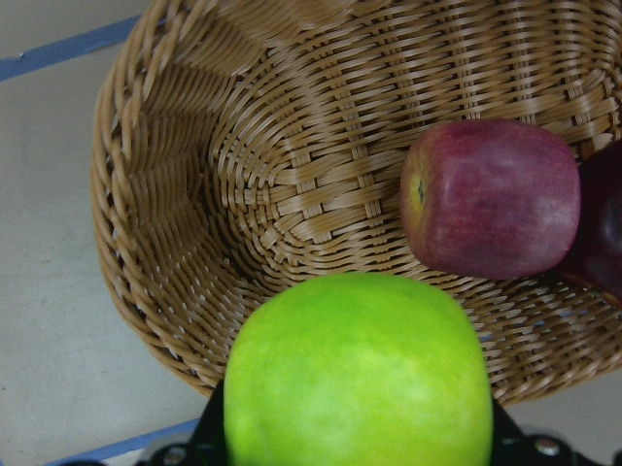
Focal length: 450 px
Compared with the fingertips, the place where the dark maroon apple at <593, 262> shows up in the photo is higher.
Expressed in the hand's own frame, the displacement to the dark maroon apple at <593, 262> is 5 inches to the right, 2 inches up and 2 inches forward.
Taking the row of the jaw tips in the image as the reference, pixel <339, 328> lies above it.
